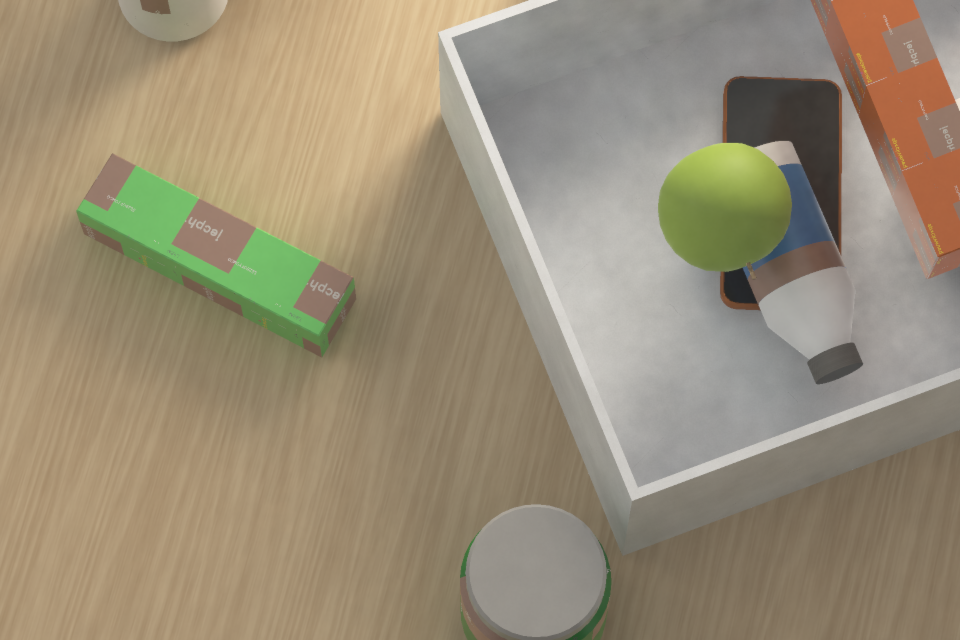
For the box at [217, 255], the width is 0.05 m.
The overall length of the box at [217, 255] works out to 0.17 m.
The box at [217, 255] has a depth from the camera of 1.86 m.
